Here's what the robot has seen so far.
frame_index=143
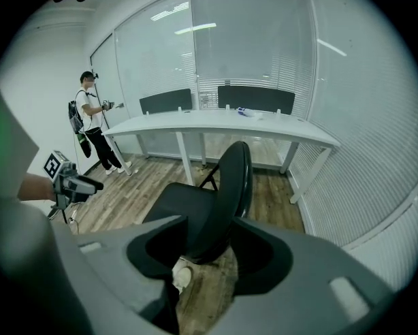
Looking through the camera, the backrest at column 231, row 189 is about 20.5 centimeters away.
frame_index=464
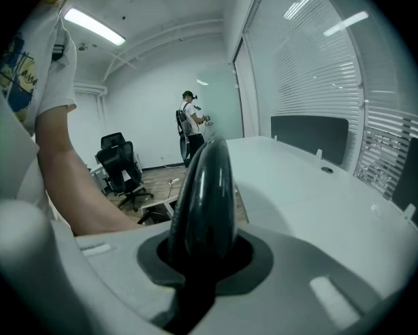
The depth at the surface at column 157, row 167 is 290.9 centimeters.
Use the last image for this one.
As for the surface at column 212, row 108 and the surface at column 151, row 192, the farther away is the surface at column 212, row 108.
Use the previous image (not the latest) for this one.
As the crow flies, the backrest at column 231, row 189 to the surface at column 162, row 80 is 144.3 centimeters.
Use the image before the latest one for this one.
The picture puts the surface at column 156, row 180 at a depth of 131.4 centimeters.
